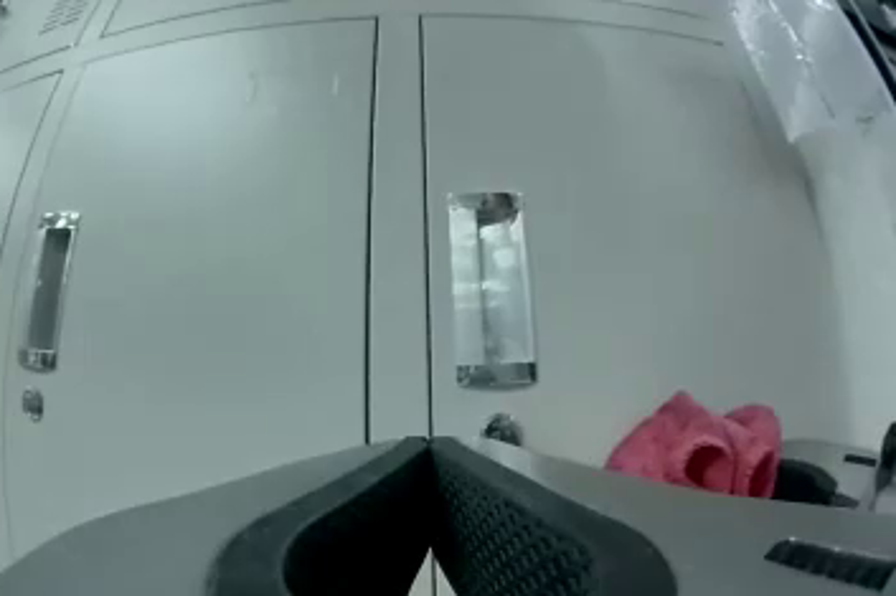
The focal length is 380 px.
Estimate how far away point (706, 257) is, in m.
0.20
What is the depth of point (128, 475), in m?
0.17
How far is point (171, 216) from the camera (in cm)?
21.2
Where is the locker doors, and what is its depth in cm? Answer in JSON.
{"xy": [232, 267], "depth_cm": 20.3}
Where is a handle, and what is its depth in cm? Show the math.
Location: (486, 282)
Edge pixels: (484, 194), (497, 386)
Apparent span = √((497 - 484)² + (386 - 194)²) = 192 px
True span ≈ 10.4 cm
Depth = focal length · true span / apparent span = 380 · 10.4 / 192 = 20.6 cm
